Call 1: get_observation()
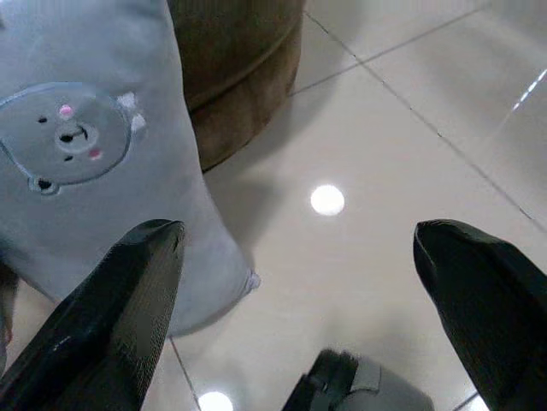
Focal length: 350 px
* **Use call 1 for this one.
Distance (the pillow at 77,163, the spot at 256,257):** 32 cm.
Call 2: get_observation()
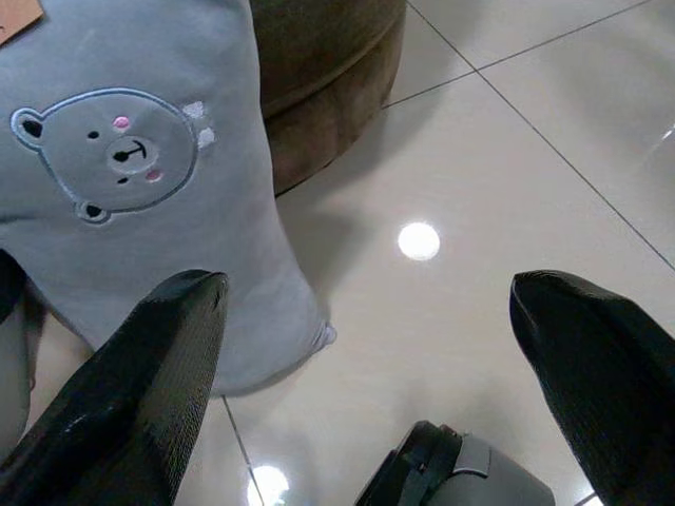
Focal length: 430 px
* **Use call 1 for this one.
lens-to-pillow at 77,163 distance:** 23 cm.
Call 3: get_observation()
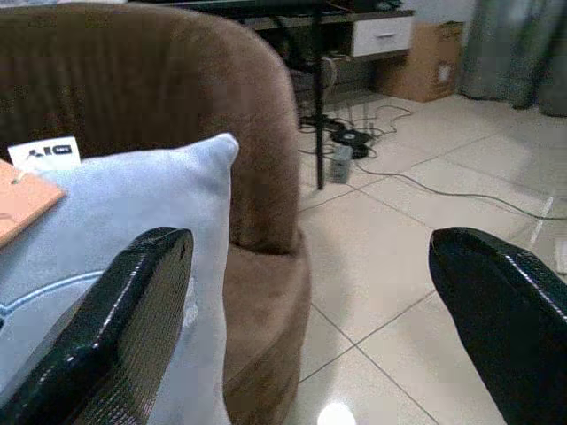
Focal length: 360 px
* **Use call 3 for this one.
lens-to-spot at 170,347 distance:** 9 cm.
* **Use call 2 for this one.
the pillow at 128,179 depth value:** 24 cm.
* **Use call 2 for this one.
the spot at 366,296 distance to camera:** 51 cm.
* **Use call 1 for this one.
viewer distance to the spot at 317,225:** 53 cm.
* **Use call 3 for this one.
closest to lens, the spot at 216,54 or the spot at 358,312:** The spot at 216,54.
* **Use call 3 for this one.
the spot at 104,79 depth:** 64 cm.
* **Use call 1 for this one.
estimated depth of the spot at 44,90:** 20 cm.
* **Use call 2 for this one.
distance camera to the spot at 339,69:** 42 cm.
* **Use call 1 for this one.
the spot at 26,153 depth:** 21 cm.
